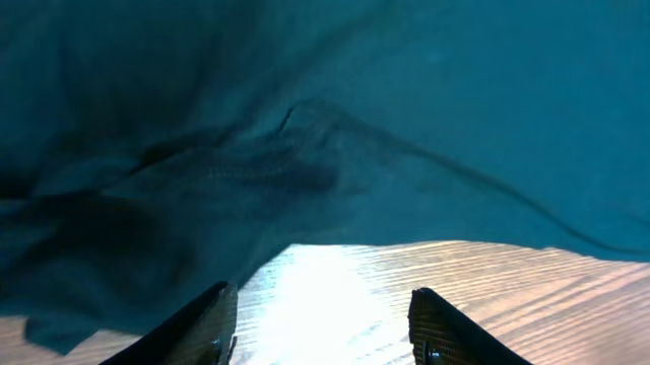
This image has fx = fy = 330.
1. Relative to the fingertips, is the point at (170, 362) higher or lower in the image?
lower
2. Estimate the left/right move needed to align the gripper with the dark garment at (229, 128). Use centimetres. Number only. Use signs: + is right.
-4.4
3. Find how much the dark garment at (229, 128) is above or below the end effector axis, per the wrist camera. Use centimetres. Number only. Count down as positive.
-2.8
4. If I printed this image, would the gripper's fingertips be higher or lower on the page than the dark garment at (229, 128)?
lower
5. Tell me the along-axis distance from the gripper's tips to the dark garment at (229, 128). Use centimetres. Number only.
7.6
